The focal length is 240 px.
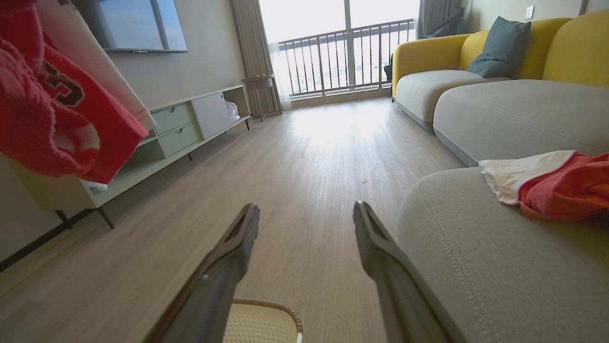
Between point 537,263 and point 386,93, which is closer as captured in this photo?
point 537,263

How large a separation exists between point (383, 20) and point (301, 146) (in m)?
2.46

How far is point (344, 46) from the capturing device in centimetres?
334.0

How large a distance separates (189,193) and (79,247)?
546 millimetres

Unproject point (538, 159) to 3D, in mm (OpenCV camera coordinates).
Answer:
(378, -20, 370)

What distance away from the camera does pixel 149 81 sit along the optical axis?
1768 millimetres

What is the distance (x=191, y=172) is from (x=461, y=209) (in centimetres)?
172.7

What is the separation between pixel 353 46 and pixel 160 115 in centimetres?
284.8

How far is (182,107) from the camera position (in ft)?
5.32

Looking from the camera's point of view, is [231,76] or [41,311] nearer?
[41,311]

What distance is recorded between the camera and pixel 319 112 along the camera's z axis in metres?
3.00

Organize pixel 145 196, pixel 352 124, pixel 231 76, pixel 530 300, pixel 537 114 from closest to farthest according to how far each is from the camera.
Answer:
pixel 530 300
pixel 537 114
pixel 145 196
pixel 352 124
pixel 231 76

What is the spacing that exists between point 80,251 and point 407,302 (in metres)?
1.47

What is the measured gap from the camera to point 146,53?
1757mm

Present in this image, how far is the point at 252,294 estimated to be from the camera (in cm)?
69.6

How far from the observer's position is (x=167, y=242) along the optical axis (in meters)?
1.00

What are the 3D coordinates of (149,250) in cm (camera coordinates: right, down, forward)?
(-64.5, 32.8, 97.6)

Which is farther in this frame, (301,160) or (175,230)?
(301,160)

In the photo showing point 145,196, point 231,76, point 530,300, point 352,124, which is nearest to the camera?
point 530,300

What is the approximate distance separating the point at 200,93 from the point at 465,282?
8.440 ft

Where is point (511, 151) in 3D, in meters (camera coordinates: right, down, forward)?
(0.698, -0.069, 0.781)

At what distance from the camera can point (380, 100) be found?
3006 millimetres

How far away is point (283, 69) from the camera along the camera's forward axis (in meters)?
3.42
